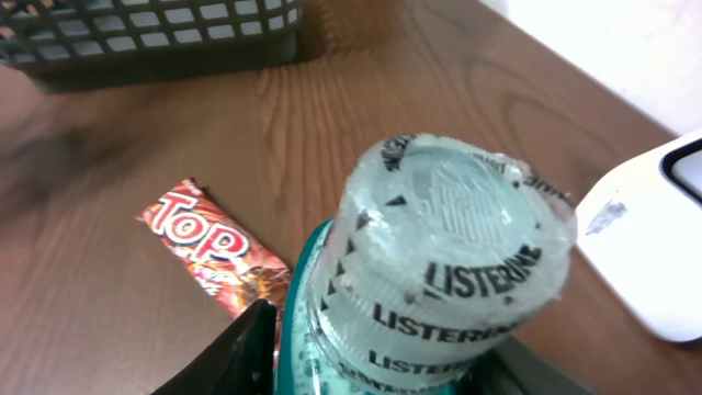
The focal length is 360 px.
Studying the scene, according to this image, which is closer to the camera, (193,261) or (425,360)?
(425,360)

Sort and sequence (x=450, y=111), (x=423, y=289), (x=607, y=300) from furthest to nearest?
(x=450, y=111)
(x=607, y=300)
(x=423, y=289)

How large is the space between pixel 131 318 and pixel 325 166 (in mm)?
178

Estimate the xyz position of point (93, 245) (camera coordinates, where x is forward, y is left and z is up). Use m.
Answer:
(0.264, 0.190, -0.037)

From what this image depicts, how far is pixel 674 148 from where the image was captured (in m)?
0.198

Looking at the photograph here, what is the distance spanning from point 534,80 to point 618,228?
0.237 metres

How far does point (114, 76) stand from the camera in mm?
413

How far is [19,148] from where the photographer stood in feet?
1.157

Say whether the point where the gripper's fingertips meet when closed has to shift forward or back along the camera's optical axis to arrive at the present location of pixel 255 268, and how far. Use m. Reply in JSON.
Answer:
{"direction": "forward", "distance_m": 0.132}

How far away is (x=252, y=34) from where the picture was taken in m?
0.393

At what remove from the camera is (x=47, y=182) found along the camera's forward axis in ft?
1.036

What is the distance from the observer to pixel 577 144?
1.013 feet

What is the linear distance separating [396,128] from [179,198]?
198 millimetres

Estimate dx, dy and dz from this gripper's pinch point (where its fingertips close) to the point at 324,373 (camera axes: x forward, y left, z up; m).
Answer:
(-0.026, 0.004, 0.000)

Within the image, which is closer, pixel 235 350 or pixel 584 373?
pixel 235 350

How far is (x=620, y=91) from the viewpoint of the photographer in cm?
34.9

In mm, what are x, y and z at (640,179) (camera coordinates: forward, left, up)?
(193, -160, 9)

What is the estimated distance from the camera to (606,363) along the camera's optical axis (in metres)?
0.189

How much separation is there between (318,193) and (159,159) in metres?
0.159

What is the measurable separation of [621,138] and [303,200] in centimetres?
28.3

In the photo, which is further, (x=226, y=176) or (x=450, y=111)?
(x=450, y=111)

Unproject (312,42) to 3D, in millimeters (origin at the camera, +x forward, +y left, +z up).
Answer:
(474, 48, 205)

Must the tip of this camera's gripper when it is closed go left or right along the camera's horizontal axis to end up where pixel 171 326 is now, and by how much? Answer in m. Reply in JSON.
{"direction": "left", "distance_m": 0.108}

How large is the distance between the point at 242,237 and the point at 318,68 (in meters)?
0.258

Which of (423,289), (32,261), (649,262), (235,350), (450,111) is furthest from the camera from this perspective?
(450,111)

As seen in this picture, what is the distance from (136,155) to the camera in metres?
0.334

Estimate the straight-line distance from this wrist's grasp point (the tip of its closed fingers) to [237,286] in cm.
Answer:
14.1
